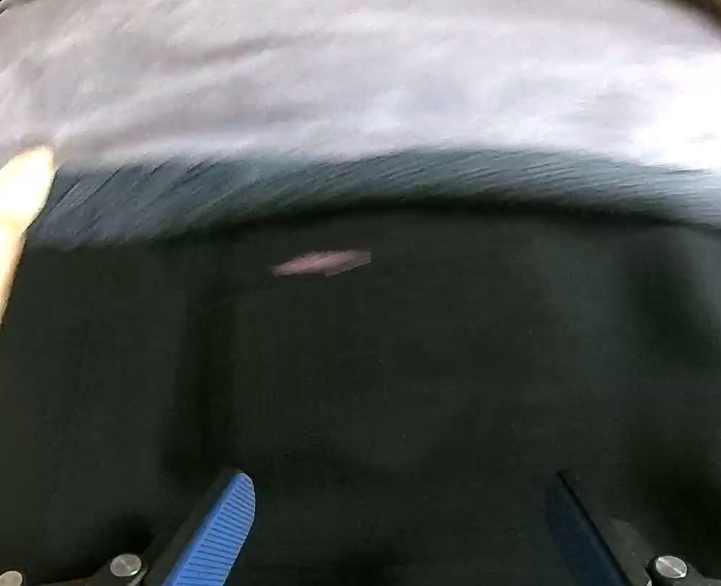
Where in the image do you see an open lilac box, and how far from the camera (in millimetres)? not visible
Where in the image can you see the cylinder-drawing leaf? no cylinder-drawing leaf visible
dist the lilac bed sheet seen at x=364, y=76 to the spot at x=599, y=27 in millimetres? ~181mm
